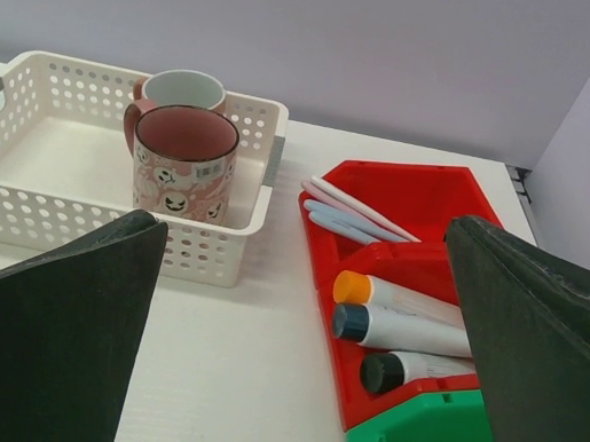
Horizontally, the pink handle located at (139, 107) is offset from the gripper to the left.
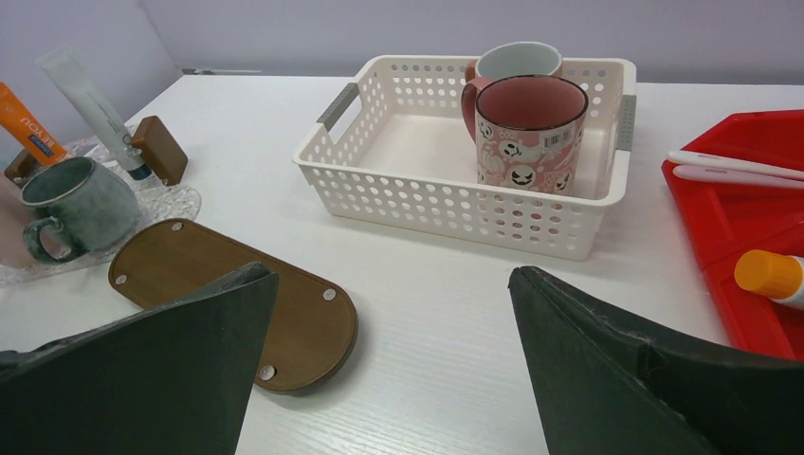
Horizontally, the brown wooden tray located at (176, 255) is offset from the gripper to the left.
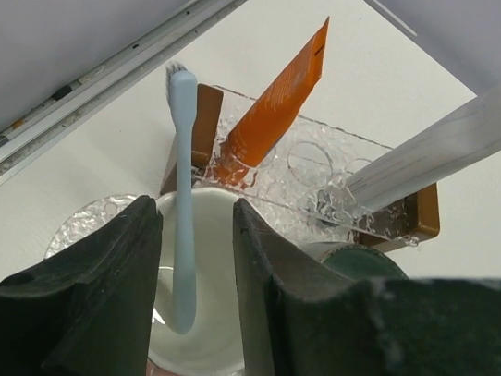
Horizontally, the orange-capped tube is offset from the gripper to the right.
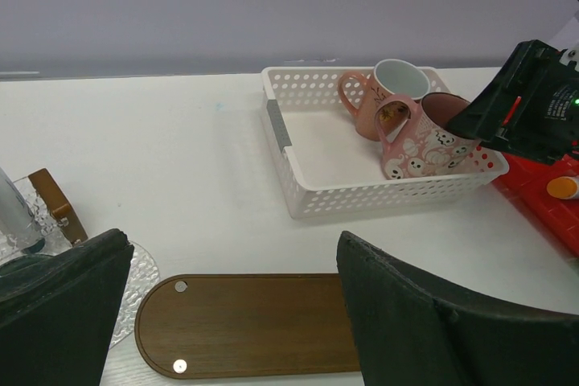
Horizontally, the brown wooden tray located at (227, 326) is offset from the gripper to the left.
